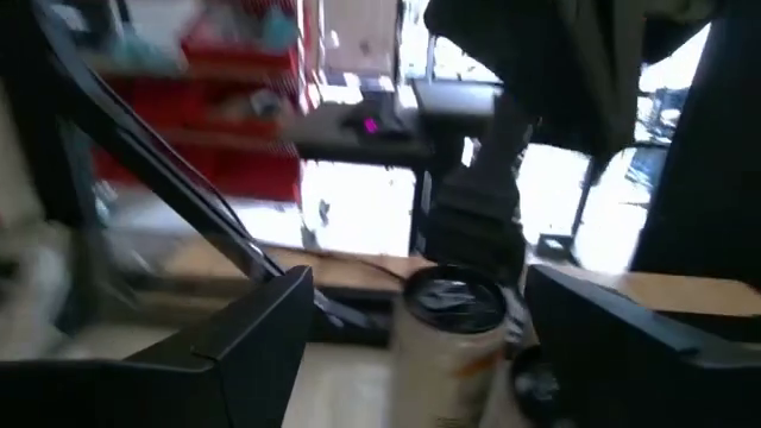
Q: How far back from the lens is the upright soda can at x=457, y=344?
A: approximately 17.2 centimeters
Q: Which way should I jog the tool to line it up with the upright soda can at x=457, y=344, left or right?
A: right
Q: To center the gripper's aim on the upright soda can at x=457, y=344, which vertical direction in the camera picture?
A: down
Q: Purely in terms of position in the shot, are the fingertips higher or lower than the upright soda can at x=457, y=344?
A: higher
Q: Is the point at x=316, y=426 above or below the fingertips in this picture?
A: below
